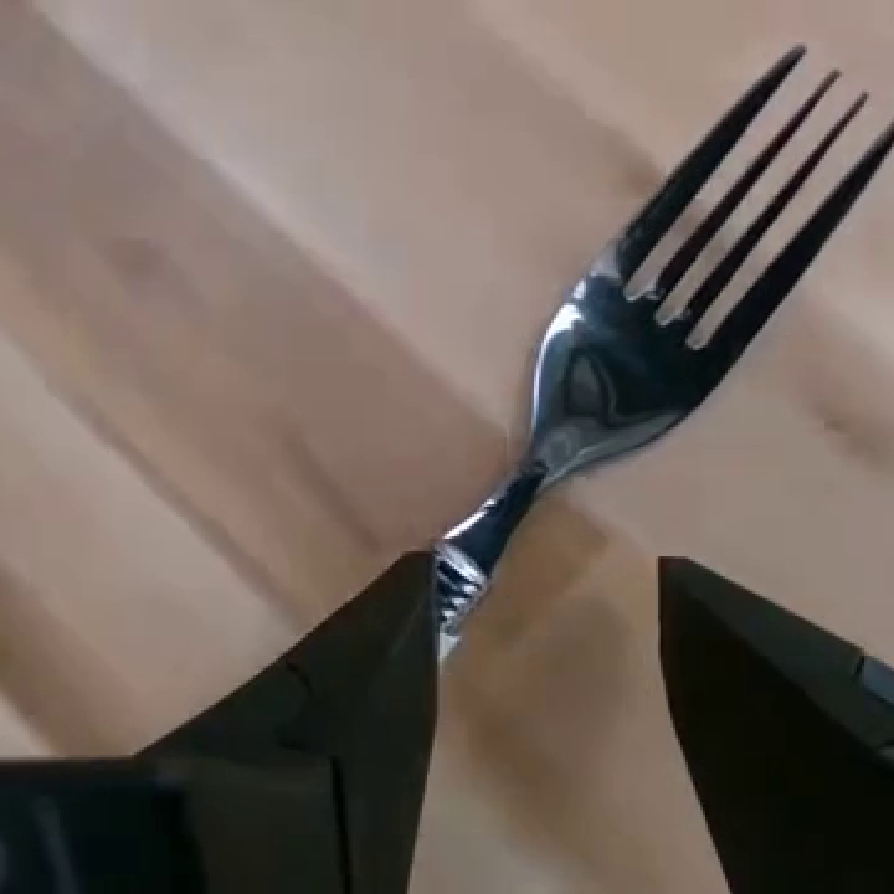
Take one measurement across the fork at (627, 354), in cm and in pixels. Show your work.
Physical size: about 2.3 cm
Edges: (564, 301), (693, 409)
Size in the image = sqrt((693 - 564)^2 + (409 - 301)^2) = 168 px
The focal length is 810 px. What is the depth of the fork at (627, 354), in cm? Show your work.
Depth = focal length * physical size / size in the image = 810 * 2.3 / 168 = 11.1 cm
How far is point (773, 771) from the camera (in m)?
0.073
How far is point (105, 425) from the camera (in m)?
0.123
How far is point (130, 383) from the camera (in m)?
0.123
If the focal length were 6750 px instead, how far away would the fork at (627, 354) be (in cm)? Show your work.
Depth = focal length * physical size / size in the image = 6750 * 2.3 / 168 = 92.4 cm
